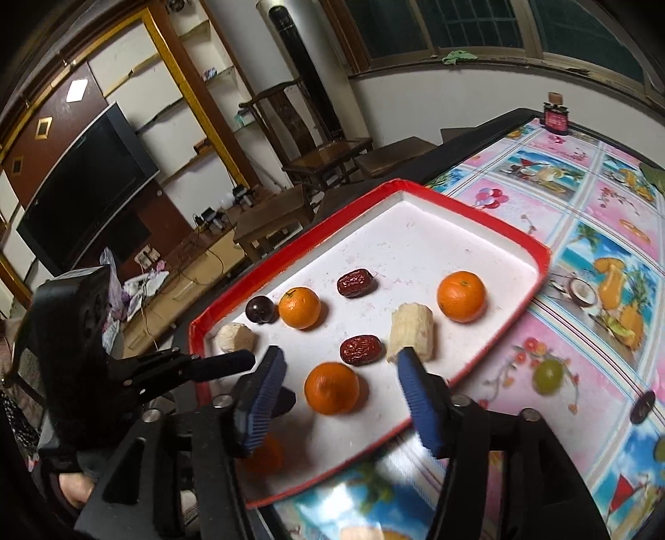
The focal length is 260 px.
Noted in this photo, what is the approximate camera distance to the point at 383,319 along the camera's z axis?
0.203 m

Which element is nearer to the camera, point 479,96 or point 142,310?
point 479,96

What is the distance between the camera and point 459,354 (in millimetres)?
162

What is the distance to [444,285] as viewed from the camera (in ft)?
0.563

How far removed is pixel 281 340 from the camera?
0.226m

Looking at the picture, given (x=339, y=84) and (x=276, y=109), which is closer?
(x=276, y=109)

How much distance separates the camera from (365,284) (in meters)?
0.217

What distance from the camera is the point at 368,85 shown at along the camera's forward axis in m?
1.450

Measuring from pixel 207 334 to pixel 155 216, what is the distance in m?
1.869

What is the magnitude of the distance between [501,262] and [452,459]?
0.196 metres

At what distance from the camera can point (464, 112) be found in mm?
1091

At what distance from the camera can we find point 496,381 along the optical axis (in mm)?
142

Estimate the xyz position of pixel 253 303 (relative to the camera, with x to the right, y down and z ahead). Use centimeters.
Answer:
(-8.3, 1.7, 23.8)

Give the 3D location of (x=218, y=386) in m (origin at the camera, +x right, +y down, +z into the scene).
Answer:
(-0.117, 0.098, 0.214)

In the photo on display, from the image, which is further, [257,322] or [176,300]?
[176,300]

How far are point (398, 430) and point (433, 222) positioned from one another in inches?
8.28

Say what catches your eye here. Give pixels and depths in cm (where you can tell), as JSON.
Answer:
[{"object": "pale banana chunk", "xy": [411, 335], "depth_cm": 15.5}, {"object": "orange", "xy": [331, 388], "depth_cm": 14.9}, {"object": "red date", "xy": [360, 350], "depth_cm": 17.6}, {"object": "patterned tabletop", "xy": [602, 249]}]

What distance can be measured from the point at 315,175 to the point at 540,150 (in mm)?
1128
